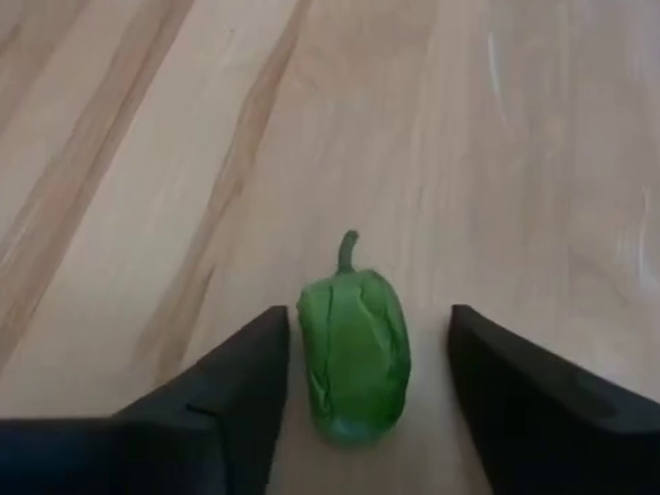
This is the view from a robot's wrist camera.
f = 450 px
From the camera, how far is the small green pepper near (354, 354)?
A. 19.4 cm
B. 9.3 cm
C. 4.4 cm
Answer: B
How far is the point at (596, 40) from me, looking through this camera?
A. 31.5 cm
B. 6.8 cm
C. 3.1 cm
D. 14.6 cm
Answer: D
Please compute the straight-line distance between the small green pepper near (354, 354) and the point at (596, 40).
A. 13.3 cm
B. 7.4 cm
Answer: A
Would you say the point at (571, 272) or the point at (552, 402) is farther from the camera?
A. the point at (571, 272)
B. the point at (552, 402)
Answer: A
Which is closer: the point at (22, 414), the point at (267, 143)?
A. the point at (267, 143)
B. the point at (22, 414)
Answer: B
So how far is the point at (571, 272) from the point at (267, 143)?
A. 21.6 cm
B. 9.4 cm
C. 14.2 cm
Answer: B
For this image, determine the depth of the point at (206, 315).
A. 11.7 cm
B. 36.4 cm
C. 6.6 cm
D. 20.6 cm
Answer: A
